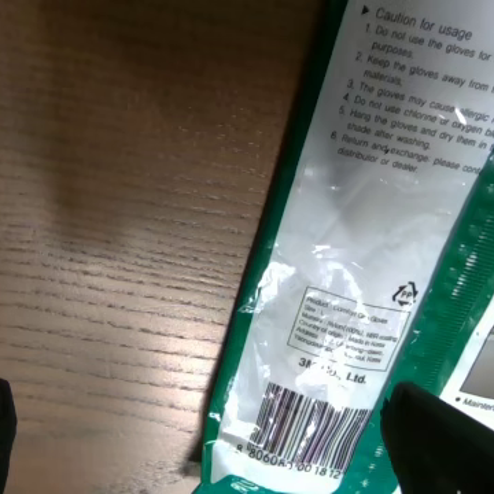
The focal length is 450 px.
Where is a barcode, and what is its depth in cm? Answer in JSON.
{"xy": [308, 432], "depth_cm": 15.2}
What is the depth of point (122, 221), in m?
0.14
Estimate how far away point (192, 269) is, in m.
0.14
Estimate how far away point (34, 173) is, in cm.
13.2
